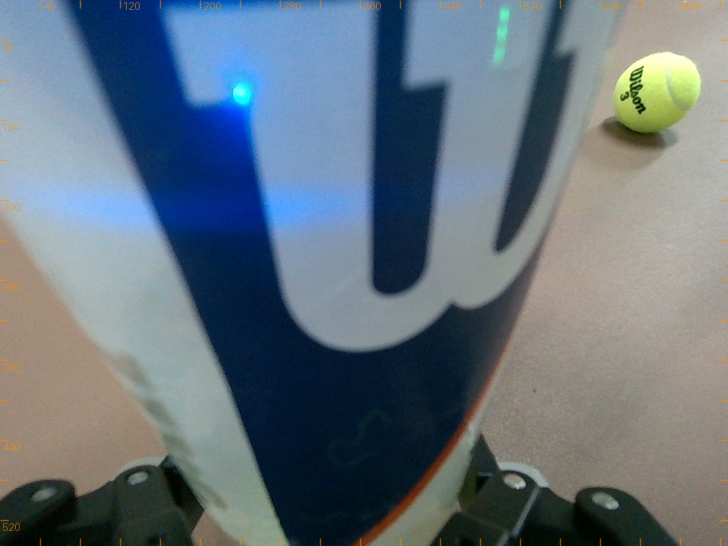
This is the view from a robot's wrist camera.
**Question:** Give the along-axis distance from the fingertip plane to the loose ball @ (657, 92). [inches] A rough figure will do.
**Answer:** 10 inches.

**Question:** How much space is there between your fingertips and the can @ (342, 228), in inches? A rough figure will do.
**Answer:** 4 inches.

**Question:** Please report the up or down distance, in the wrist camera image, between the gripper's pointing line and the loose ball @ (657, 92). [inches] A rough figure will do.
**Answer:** Up 8 inches.

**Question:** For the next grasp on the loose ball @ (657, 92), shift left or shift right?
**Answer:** Right.

